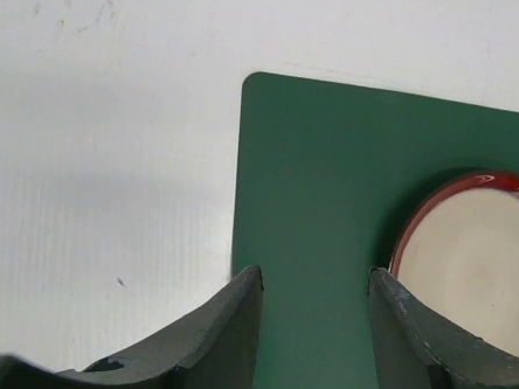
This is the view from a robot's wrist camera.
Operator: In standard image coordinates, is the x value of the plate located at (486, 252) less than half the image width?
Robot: no
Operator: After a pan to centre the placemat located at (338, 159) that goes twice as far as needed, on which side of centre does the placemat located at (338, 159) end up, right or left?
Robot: left
